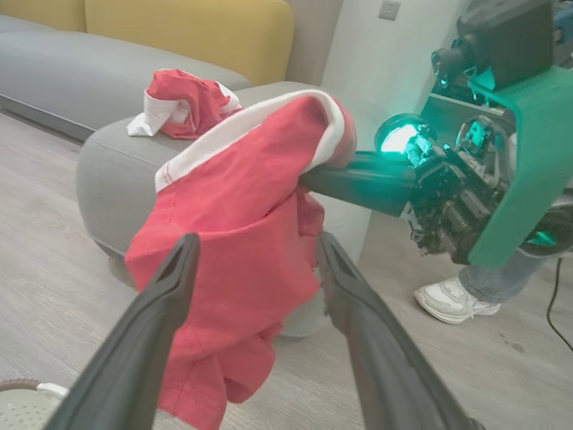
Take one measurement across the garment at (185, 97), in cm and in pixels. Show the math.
Actual size ≈ 11.6 cm
Edge pixels: (183, 139), (187, 72)
Size in the image = √((187 - 183)² + (139 - 72)²) = 67 px
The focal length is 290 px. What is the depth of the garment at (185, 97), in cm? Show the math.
Distance from the camera = focal length × actual size / size in the image = 290 × 11.6 / 67 = 50.2 cm
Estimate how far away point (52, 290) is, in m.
0.648
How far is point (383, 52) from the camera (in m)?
1.540
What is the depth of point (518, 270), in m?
0.685
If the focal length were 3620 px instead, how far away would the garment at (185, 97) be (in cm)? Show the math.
Distance from the camera = focal length × actual size / size in the image = 3620 × 11.6 / 67 = 626.7 cm
